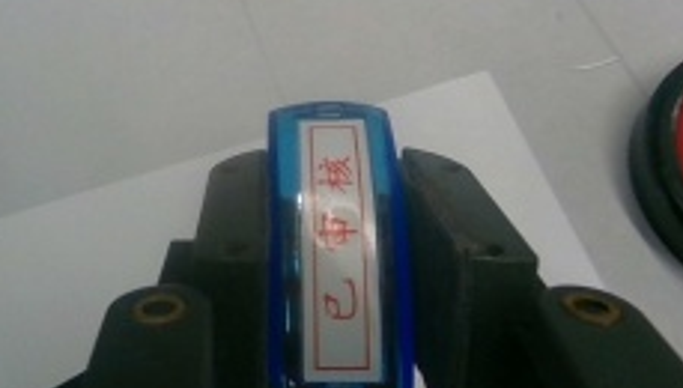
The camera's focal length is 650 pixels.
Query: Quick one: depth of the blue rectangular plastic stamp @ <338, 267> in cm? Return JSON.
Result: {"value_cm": 8.7}
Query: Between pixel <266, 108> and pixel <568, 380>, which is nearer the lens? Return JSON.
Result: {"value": "pixel <568, 380>"}
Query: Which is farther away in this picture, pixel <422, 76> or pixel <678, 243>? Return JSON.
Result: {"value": "pixel <422, 76>"}
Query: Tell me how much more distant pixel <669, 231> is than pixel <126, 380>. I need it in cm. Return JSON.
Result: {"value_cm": 10.0}
